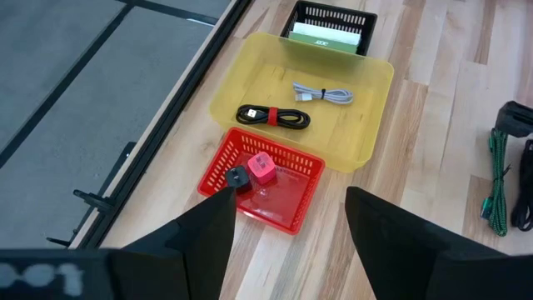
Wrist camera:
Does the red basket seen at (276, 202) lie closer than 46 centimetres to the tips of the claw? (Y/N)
Y

